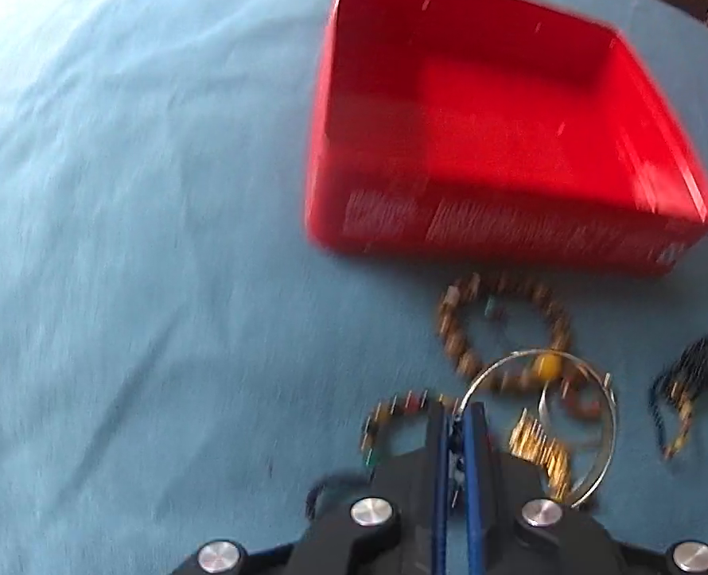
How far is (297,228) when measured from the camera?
0.26 meters

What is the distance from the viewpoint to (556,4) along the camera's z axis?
0.47 meters

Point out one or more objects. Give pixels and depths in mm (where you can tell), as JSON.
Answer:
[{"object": "brown bead bracelet", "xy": [460, 336]}, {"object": "gold charm", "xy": [540, 447], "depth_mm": 212}, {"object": "thin metal bangle", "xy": [600, 415]}, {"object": "multicoloured bead bracelet", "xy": [397, 415]}, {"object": "open red box", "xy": [508, 153], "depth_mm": 312}]

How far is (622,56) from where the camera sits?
327 mm

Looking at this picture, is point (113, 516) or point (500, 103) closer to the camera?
point (113, 516)

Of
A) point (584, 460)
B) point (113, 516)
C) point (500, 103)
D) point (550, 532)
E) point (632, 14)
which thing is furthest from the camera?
point (632, 14)

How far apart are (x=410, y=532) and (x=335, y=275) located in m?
0.18

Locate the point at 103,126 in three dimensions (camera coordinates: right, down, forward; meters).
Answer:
(-0.165, -0.101, 0.273)

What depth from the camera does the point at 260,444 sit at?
0.20m

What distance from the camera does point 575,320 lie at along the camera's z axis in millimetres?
253

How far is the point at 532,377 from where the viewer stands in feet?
0.74

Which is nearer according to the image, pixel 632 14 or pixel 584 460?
pixel 584 460

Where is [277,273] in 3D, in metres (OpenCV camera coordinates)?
(-0.038, -0.007, 0.241)

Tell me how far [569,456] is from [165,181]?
0.848ft

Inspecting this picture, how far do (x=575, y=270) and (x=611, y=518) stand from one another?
0.15 metres

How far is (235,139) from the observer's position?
0.28 meters

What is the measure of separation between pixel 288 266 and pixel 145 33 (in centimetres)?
25.1

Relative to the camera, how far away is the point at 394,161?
0.667ft
